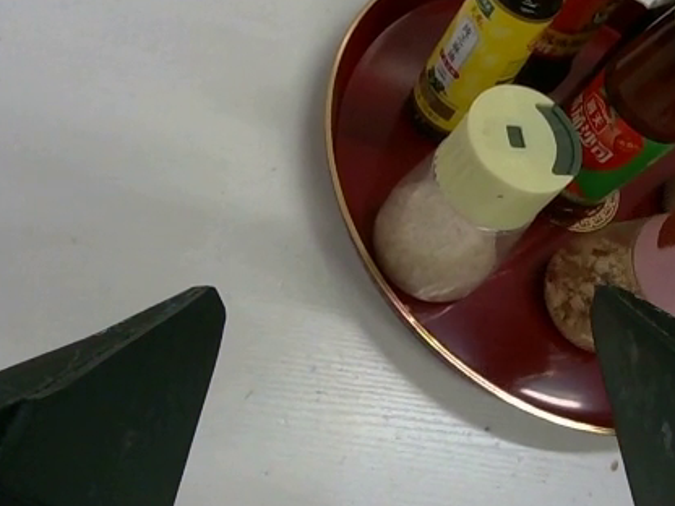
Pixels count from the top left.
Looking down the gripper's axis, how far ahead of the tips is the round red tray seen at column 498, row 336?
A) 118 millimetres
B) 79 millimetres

B) 79 millimetres

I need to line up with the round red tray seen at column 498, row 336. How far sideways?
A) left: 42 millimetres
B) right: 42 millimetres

B) right: 42 millimetres

